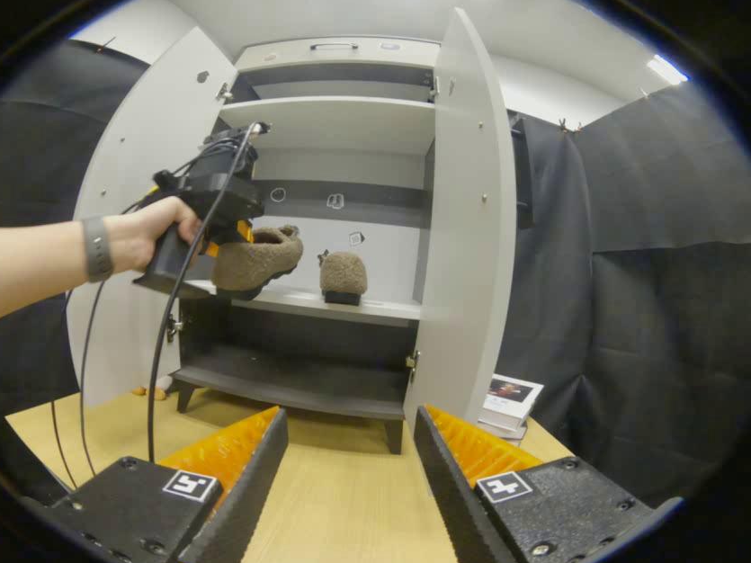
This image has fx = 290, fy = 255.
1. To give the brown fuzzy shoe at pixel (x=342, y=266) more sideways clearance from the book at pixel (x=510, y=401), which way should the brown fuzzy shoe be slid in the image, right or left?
Left
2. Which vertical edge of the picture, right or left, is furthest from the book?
Left
